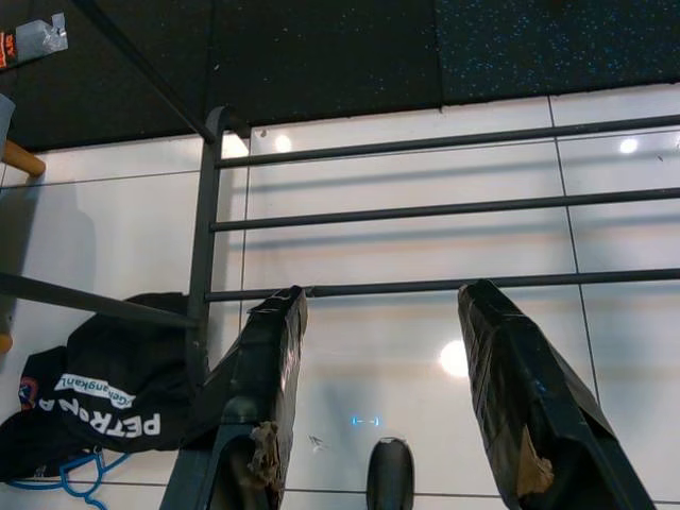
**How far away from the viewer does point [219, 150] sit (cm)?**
Approximately 64.9 centimeters

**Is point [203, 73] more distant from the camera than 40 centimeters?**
Yes

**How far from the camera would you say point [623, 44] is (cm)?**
Approximately 67.2 centimeters

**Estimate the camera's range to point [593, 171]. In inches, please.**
Approximately 25.5 inches

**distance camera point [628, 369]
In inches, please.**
Approximately 22.7 inches

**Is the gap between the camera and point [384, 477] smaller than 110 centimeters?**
Yes

